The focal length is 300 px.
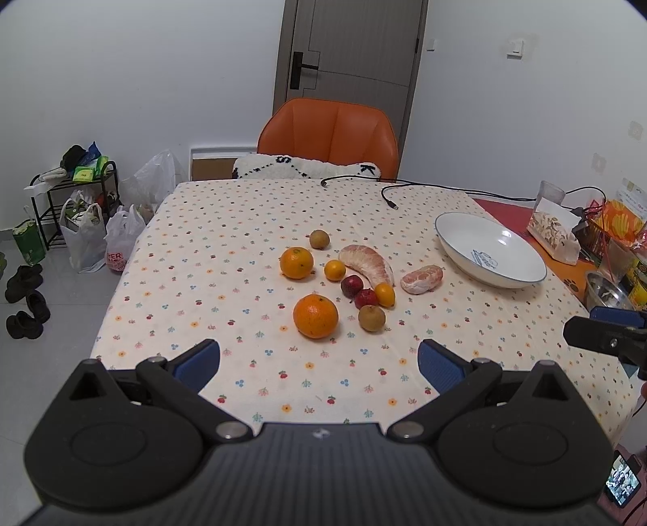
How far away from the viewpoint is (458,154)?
4.504ft

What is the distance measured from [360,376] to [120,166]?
1.956 metres

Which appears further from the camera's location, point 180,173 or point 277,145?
point 180,173

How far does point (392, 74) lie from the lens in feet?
5.177

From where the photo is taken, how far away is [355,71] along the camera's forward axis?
153.0 cm

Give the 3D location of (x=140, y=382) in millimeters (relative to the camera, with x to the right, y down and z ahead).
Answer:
(-57, 36, 78)

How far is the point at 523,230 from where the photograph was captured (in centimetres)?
61.9

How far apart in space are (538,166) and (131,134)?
2.108 meters

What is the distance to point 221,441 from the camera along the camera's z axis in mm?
55

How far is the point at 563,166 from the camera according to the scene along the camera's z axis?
78.2cm

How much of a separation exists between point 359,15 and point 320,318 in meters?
1.889

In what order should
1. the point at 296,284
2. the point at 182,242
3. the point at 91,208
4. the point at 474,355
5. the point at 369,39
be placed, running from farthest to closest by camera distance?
the point at 369,39 > the point at 91,208 > the point at 182,242 > the point at 296,284 > the point at 474,355

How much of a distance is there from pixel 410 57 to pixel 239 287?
6.381ft

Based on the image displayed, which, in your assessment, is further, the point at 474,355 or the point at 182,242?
the point at 182,242

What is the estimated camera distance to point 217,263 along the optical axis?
36.4 centimetres

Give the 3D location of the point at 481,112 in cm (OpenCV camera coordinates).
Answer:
(76.9, -75.7, 115.4)

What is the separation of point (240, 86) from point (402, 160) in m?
1.159

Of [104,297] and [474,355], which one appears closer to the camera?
[474,355]

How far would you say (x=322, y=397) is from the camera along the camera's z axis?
0.768 feet

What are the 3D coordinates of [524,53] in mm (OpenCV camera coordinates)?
(858, -914, 791)

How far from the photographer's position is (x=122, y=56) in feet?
3.660

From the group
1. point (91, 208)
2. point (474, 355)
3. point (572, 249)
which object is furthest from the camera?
point (91, 208)

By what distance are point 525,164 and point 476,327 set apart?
104.2cm
